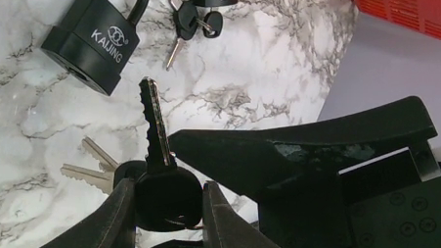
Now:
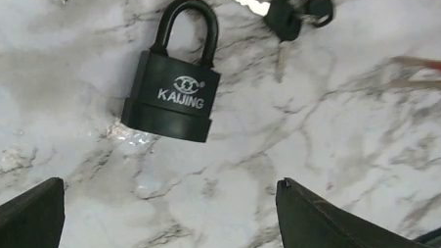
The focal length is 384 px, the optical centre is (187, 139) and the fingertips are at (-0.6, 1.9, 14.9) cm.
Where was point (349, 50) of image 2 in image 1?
[214, 67]
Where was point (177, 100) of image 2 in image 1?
[105, 46]
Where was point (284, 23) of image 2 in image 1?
[187, 22]
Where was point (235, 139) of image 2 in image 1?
[119, 106]
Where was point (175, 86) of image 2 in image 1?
[108, 32]
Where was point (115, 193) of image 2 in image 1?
[2, 120]
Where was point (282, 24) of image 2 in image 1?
[186, 22]
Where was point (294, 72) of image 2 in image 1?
[177, 67]
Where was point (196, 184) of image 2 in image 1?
[75, 137]
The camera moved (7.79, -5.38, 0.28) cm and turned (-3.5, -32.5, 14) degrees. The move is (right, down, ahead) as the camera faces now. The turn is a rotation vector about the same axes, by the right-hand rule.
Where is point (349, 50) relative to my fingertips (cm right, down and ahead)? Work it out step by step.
In image 1: (214, 67)
Lens distortion: small
Without the rotation = (214, 67) rotated by (3.5, 32.5, -14) degrees = (442, -14)
Parallax in x = 442 − 349 = 93 px
Pixels from centre = 442 − 187 = 255 px
Depth = (focal length × move right − pixels from centre × move ahead) / parallax = (384 × 7.79 − 255 × 0.28) / 93 = (2991.36 − 71.4) / 93 = 2919.96 / 93 = 31.4 cm
Right of the camera ≈ 13.4 cm
Down from the camera ≈ -7.3 cm
Offset = (right, down, depth) − fingertips = (13.4, -7.3, 31.4) − (-0.6, 1.9, 14.9) = (14.0, -9.2, 16.5) cm
Between the fingers? no
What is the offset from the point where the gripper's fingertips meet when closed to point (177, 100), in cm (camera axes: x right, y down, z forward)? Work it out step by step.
In image 1: (105, 46)
Lens distortion: small
Without the rotation = (105, 46) rotated by (3.5, 32.5, -14) degrees = (303, 13)
Parallax in x = 303 − 177 = 126 px
Pixels from centre = 303 − 187 = 116 px
Depth = (focal length × move right − pixels from centre × move ahead) / parallax = (384 × 7.79 − 116 × 0.28) / 126 = (2991.36 − 32.48) / 126 = 2958.88 / 126 = 23.5 cm
Right of the camera = (x − centre x) × depth / focal length = (177 − 187) × 23.5 / 384 = -0.6 cm
Down from the camera = (y − centre y) × depth / focal length = (100 − 139) × 23.5 / 384 = -2.4 cm
Offset = (right, down, depth) − fingertips = (-0.6, -2.4, 23.5) − (-0.6, 1.9, 14.9) = (0.0, -4.3, 8.6) cm
Between the fingers? no
